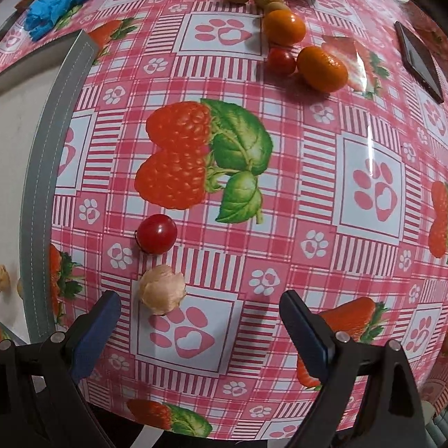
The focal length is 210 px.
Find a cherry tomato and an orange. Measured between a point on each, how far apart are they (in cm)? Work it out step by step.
Cherry tomato: at (157, 231), depth ≈ 11.7 cm
Orange: at (325, 80), depth ≈ 9.2 cm
Gap across the image ≈ 14.5 cm
Depth gap = 11.7 − 9.2 = 2.5 cm
Distance = √(gap across the image² + depth gap²) = √(14.5² + 2.5²) = 14.7 cm
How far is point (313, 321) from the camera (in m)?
0.077
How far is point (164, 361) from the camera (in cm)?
14.4
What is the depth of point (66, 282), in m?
0.151
